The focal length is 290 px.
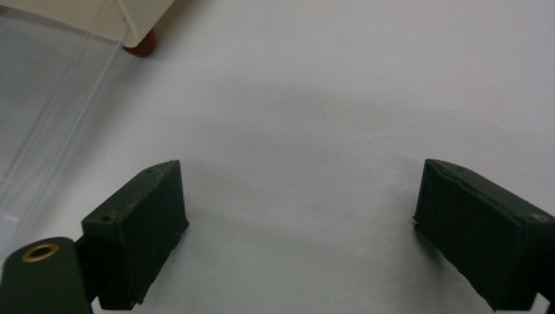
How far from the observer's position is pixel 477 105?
0.12 m

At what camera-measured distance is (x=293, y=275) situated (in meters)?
0.10

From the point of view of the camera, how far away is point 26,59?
0.15 m

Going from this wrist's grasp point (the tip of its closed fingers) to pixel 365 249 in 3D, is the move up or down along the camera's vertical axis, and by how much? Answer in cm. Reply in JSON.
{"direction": "down", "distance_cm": 2.5}

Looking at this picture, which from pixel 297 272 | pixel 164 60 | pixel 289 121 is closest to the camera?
pixel 297 272

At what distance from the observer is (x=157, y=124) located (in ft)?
0.41

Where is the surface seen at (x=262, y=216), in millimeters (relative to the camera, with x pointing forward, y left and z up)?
(104, 5, -22)

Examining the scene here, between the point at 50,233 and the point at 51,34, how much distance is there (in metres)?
0.12

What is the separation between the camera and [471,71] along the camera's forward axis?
133 millimetres

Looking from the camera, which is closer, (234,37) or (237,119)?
(237,119)

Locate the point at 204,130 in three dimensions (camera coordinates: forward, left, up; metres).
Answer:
(0.123, 0.031, 0.012)

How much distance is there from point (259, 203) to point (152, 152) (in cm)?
5.0

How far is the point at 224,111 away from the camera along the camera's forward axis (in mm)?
128

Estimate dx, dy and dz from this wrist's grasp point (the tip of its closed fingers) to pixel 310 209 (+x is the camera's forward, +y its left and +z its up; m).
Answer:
(-0.007, -0.004, -0.013)

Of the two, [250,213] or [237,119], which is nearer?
[250,213]

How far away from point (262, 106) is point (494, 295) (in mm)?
101

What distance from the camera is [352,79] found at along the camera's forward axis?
0.13 m

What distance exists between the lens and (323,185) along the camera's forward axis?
0.359 ft

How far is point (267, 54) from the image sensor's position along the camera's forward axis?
5.62 inches

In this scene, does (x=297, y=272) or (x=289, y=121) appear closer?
(x=297, y=272)

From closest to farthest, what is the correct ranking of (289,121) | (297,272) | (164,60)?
(297,272)
(289,121)
(164,60)

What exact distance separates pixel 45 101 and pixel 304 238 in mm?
137

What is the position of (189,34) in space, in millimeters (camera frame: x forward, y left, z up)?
(153, 47, 66)

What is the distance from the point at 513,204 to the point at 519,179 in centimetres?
5.4

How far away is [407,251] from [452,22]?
0.13m

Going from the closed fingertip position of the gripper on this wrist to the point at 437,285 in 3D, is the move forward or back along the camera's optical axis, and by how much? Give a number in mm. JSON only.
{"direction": "back", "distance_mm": 32}

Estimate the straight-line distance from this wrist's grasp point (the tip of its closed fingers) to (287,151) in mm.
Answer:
11
